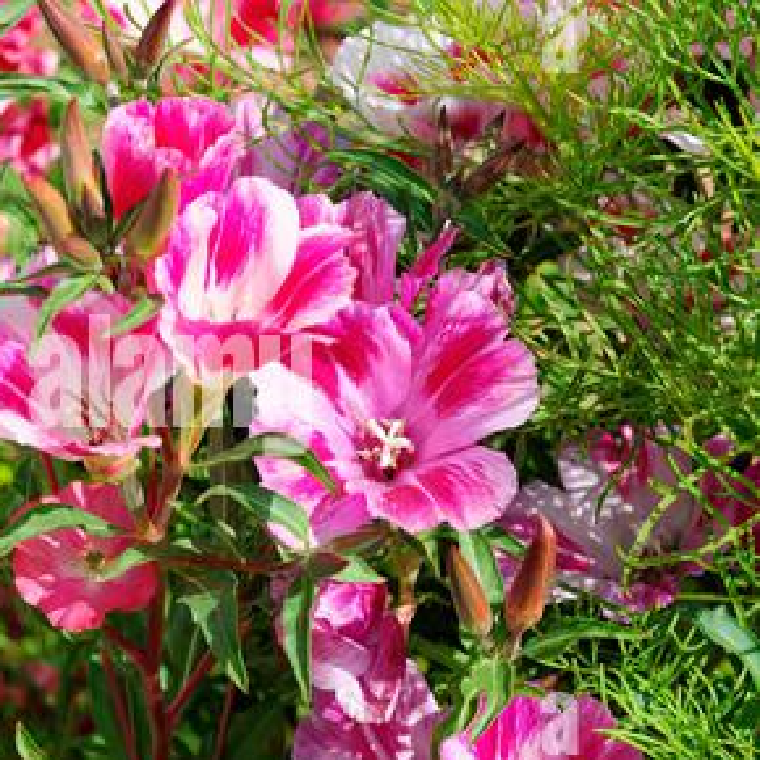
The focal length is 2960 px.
camera to the seed pod at (533, 580) distance pls
a: 63 centimetres
b: 128 centimetres
c: 258 centimetres
=> a
camera to the pink godetia flower at (402, 418) distance pls
a: 67 centimetres
b: 22 centimetres
c: 38 centimetres
=> a
camera to the green leaf at (276, 452) distance pls
a: 34 centimetres
b: 63 centimetres
=> b
